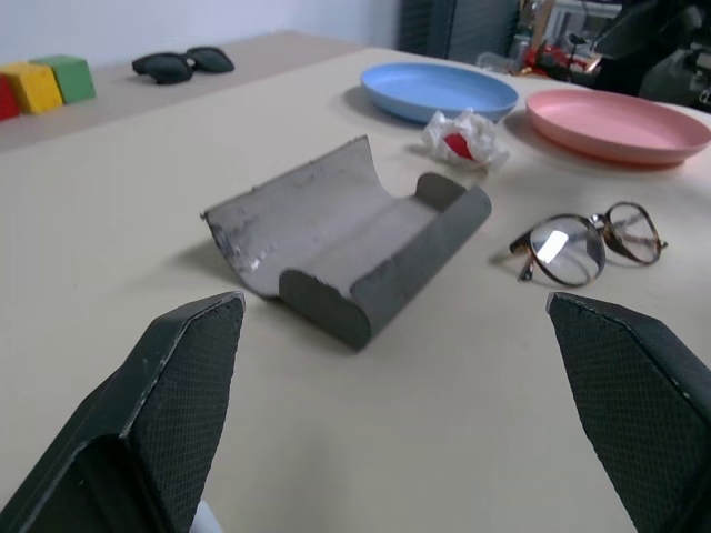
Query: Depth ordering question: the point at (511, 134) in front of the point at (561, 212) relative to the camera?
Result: No.
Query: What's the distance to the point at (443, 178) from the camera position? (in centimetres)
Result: 31.5 centimetres.
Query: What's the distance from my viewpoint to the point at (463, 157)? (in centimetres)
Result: 39.0 centimetres.
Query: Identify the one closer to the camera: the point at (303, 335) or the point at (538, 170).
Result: The point at (303, 335).
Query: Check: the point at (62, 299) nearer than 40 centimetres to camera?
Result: Yes.
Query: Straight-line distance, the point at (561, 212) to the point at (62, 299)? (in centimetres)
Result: 34.3 centimetres.
